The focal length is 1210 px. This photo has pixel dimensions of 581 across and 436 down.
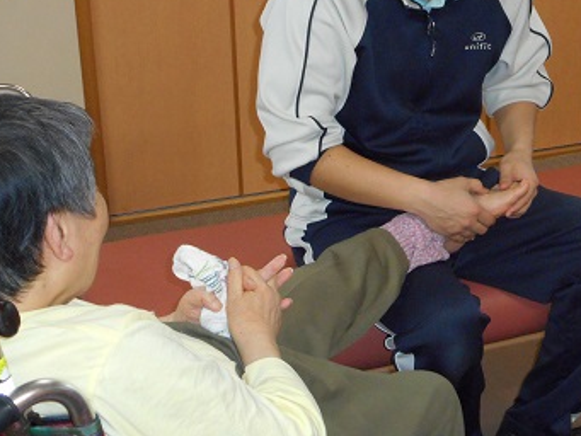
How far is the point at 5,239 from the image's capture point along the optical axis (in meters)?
1.28

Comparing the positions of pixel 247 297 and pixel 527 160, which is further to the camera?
pixel 527 160

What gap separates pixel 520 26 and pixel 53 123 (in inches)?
50.8

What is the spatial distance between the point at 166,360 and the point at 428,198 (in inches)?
37.2

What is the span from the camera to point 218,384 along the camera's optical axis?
132 cm

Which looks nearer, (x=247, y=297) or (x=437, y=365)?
(x=247, y=297)

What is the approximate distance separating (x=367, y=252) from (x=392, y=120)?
312 mm

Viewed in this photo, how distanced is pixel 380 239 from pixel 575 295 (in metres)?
0.40

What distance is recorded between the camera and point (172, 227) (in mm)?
3687

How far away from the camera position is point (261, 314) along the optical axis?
1.54 m

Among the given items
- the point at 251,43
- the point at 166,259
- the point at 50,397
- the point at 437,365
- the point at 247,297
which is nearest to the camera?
the point at 50,397

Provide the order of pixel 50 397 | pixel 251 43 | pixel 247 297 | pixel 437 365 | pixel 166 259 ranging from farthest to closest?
1. pixel 251 43
2. pixel 166 259
3. pixel 437 365
4. pixel 247 297
5. pixel 50 397

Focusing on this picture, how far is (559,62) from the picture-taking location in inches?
156

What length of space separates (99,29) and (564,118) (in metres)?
1.59

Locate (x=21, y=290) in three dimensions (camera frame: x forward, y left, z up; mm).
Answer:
(1325, 289, -78)

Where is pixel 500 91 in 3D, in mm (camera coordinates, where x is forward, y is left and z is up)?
(2446, -429, 260)

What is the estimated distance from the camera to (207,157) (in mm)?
3715

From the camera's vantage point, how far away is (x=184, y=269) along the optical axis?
5.57 ft

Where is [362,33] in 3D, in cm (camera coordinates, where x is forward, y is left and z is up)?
(218, -13, 33)

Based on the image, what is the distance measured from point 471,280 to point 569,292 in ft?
0.67

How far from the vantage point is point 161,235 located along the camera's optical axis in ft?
8.40

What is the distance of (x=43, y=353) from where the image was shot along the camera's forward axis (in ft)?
4.21

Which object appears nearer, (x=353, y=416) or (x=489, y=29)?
(x=353, y=416)
